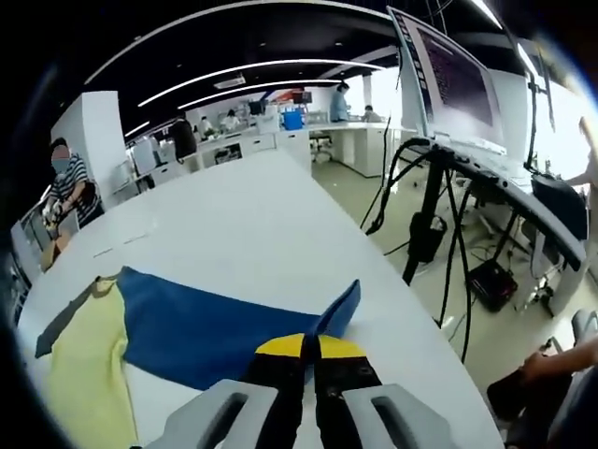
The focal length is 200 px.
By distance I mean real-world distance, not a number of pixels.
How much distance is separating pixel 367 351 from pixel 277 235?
0.748 feet

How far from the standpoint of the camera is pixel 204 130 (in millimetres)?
4158

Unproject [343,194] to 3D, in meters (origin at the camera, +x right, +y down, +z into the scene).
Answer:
(0.432, -0.555, 2.223)

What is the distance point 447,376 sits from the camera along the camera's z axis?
4.39 inches

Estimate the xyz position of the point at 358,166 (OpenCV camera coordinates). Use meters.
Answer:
(0.764, -1.098, 2.684)

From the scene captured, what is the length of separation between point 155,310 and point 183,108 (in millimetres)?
6384

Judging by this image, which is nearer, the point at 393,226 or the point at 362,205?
the point at 393,226

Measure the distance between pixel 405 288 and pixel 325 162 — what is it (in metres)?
3.41

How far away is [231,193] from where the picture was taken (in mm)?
523

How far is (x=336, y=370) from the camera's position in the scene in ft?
0.23

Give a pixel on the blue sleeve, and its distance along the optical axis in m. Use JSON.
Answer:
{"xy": [215, 323], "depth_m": 0.189}

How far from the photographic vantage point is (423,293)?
3.371ft

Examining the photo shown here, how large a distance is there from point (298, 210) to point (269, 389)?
347 millimetres

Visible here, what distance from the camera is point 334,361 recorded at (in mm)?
77

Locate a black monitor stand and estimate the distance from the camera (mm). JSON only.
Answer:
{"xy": [425, 224], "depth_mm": 409}

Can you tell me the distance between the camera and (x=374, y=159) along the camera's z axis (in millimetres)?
2449

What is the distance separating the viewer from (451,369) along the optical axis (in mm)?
115

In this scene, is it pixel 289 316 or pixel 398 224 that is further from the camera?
pixel 398 224
